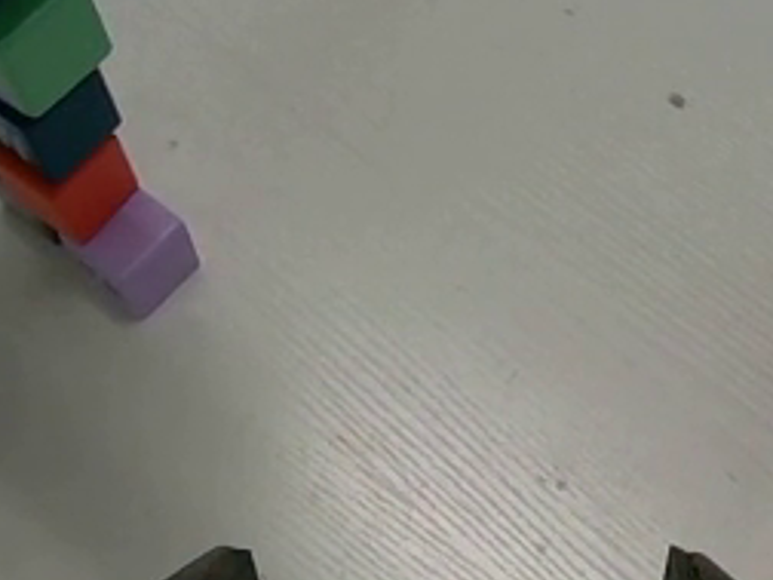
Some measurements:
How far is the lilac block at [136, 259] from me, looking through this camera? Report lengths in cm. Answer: 39.1 centimetres
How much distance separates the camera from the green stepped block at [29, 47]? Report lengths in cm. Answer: 30.0 centimetres
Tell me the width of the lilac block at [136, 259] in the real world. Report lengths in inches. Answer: 1.3 inches
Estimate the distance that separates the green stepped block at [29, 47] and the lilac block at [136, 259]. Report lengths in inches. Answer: 3.9 inches
